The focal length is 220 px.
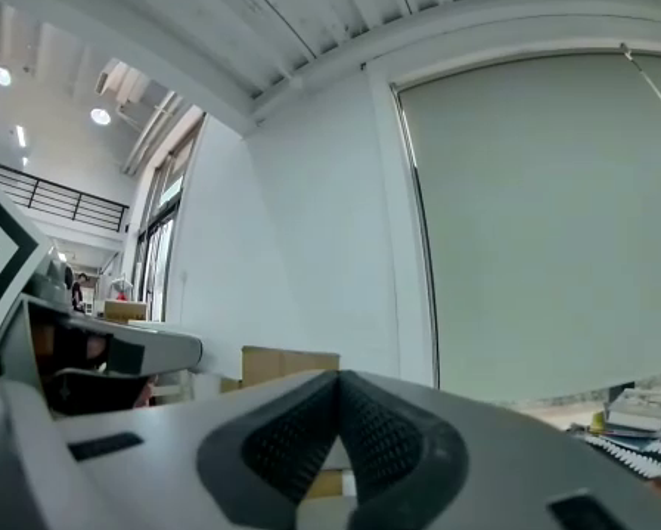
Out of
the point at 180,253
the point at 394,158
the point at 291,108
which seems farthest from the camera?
the point at 180,253

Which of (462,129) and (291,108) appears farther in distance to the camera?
(291,108)

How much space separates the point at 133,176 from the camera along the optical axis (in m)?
4.815

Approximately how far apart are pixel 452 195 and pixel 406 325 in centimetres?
66.4

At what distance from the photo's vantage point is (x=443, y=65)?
100.4cm

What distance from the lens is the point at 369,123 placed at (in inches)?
43.06

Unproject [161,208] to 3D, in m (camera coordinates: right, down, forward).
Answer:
(-3.219, -1.058, 3.597)

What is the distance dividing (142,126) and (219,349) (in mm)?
6123

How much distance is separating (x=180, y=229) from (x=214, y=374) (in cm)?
166.8

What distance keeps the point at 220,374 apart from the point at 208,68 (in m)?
2.280

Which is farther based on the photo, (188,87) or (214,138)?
(214,138)

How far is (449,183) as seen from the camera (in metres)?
0.986

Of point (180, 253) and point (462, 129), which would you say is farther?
point (180, 253)

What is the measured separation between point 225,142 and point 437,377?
103.17 inches

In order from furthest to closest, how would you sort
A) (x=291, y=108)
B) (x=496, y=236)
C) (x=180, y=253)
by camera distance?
(x=180, y=253), (x=291, y=108), (x=496, y=236)

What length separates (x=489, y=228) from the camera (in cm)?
86.0

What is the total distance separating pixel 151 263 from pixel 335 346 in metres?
4.501

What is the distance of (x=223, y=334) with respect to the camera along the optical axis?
4.634 ft

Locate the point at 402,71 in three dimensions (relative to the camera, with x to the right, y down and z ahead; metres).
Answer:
(0.447, -1.217, 1.098)

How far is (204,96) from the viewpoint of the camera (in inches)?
52.40

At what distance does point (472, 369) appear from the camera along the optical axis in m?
0.801

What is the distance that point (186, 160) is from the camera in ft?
11.955

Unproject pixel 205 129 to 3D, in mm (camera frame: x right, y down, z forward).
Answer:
(-1703, -1842, 2527)
